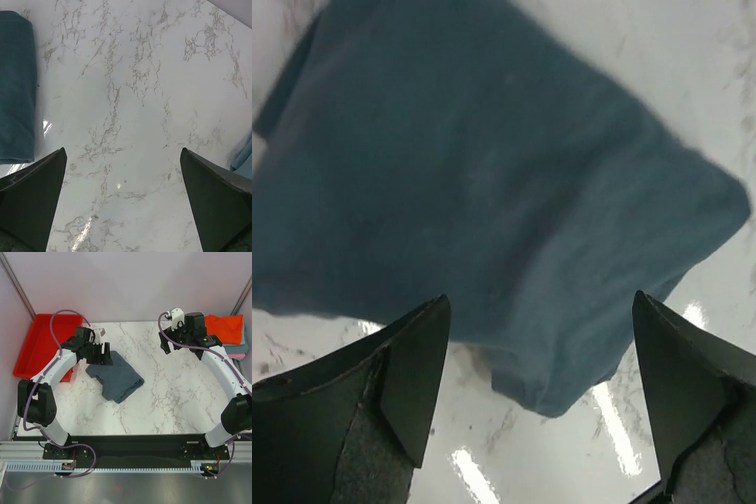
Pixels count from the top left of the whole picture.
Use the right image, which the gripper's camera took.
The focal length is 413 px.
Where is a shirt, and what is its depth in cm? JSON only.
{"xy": [485, 189], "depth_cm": 20.5}
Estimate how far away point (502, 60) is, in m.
0.199
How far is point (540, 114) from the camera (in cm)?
20.6
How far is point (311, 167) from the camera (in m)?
0.184
